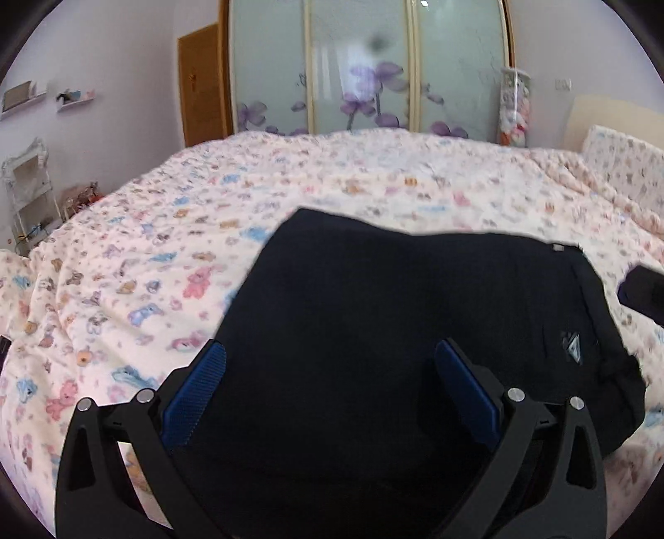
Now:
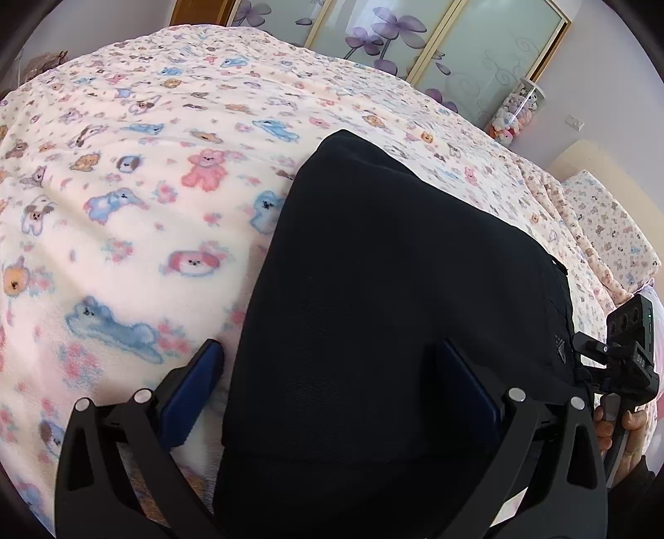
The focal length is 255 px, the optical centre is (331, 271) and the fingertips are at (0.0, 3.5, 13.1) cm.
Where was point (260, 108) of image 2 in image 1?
[247, 218]
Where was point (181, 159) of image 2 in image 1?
[183, 279]
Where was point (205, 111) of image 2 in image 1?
[204, 235]
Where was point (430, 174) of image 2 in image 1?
[405, 219]
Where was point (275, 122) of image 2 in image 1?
[257, 227]
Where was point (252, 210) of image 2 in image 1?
[223, 304]
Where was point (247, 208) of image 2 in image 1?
[220, 305]
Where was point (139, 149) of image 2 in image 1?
[159, 276]
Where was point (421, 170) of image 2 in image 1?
[392, 219]
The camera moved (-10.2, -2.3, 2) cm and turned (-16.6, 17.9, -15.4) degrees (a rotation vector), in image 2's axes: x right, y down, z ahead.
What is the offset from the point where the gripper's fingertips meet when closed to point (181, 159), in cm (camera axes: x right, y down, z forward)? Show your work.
Match in image 1: (183, 279)
Lens distortion: large, but it mostly cancels out here
Without the rotation = (183, 279) rotated by (16.6, -17.9, 15.4) degrees = (48, 125)
Parallax in x = 48 - 181 = -133 px
Pixels from centre = 48 - 331 = -283 px
Depth = (focal length * move right - pixels from centre * move ahead) / parallax = (255 * (-10.2) - (-283) * 2) / (-133) = (-2601 - (-566)) / (-133) = -2035 / (-133) = 15.3 cm
Right of the camera: about -11.2 cm
Down from the camera: about -8.4 cm
From the fingertips = (right, down, depth) - fingertips = (-11.2, -8.4, 15.3) - (0.0, 3.5, 13.1) = (-11.2, -11.9, 2.2) cm
Would the fingertips close on that exact spot? no
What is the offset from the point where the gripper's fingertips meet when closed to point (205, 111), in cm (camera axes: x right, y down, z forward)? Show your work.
Match in image 1: (204, 235)
Lens distortion: too large to triangulate
Depth: about 20.0 cm
Right of the camera: about -12.9 cm
Down from the camera: about -16.4 cm
From the fingertips = (right, down, depth) - fingertips = (-12.9, -16.4, 20.0) - (0.0, 3.5, 13.1) = (-12.9, -19.9, 6.9) cm
Would the fingertips close on that exact spot? no
